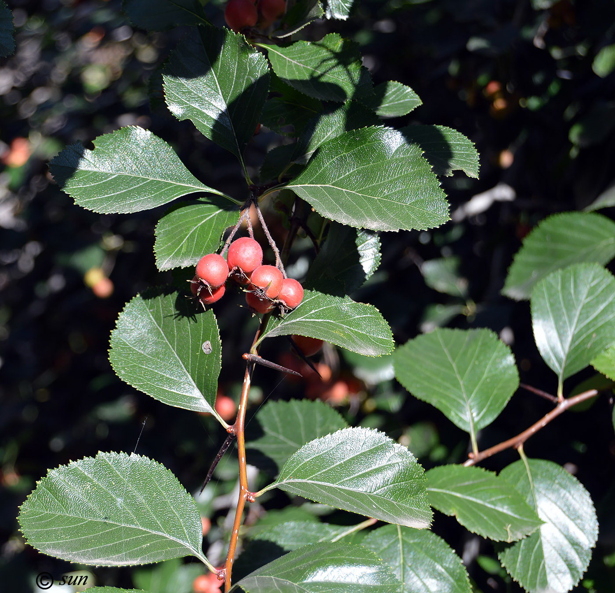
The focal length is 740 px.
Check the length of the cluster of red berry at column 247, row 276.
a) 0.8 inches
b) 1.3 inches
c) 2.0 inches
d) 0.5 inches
b

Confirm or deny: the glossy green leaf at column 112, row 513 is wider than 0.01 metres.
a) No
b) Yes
b

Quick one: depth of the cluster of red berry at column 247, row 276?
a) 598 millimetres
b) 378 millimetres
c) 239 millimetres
c

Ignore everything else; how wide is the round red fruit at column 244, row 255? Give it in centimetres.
1.1 centimetres

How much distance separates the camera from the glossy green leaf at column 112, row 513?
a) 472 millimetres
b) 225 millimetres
b

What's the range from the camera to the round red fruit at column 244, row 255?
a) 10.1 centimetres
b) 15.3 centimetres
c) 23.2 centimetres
c

